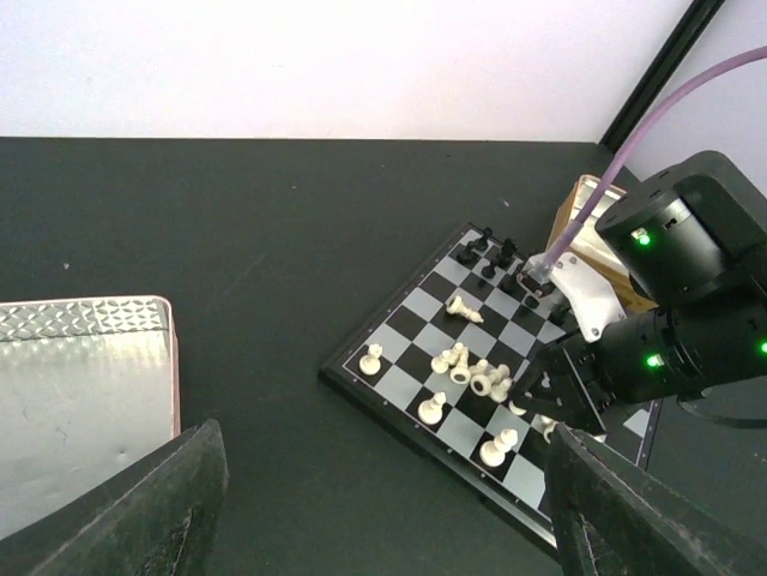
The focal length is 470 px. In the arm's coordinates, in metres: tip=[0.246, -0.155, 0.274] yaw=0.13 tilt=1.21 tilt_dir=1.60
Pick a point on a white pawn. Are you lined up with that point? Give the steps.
White pawn: at (429, 408)
Going straight down, the gripper lands: below the image
Offset right in the image ≈ 0.095 m
Offset up in the image ≈ 0.151 m
Image right, in the arm's axes = (cos(yaw), sin(yaw)) = (cos(0.13), sin(0.13)) = (0.992, 0.130)
Image up, in the arm's axes = (-sin(yaw), cos(yaw)) = (-0.130, 0.992)
Move = offset right × image right + offset up × image up = 0.095 × (0.992, 0.130) + 0.151 × (-0.130, 0.992) = (0.075, 0.162) m
New position = tip + move = (0.246, -0.155) + (0.075, 0.162) = (0.321, 0.007) m
Distance to move = √(0.075² + 0.162²) = 0.179 m
Lined up (within 0.02 m)? 0.179 ≥ 0.02, so no
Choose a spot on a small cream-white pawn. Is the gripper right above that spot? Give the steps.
Small cream-white pawn: at (494, 450)
Going straight down, the gripper lands: below the image
Offset right in the image ≈ 0.148 m
Offset up in the image ≈ 0.121 m
Image right, in the arm's axes = (cos(yaw), sin(yaw)) = (cos(0.13), sin(0.13)) = (0.992, 0.130)
Image up, in the arm's axes = (-sin(yaw), cos(yaw)) = (-0.130, 0.992)
Move = offset right × image right + offset up × image up = 0.148 × (0.992, 0.130) + 0.121 × (-0.130, 0.992) = (0.131, 0.139) m
New position = tip + move = (0.246, -0.155) + (0.131, 0.139) = (0.377, -0.016) m
Distance to move = √(0.131² + 0.139²) = 0.191 m
Lined up (within 0.02 m)? 0.191 ≥ 0.02, so no
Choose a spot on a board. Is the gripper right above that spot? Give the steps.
Board: at (414, 329)
Going straight down, the gripper lands: below the image
Offset right in the image ≈ 0.087 m
Offset up in the image ≈ 0.235 m
Image right, in the arm's axes = (cos(yaw), sin(yaw)) = (cos(0.13), sin(0.13)) = (0.992, 0.130)
Image up, in the arm's axes = (-sin(yaw), cos(yaw)) = (-0.130, 0.992)
Move = offset right × image right + offset up × image up = 0.087 × (0.992, 0.130) + 0.235 × (-0.130, 0.992) = (0.056, 0.244) m
New position = tip + move = (0.246, -0.155) + (0.056, 0.244) = (0.302, 0.089) m
Distance to move = √(0.056² + 0.244²) = 0.250 m
Lined up (within 0.02 m)? 0.250 ≥ 0.02, so no
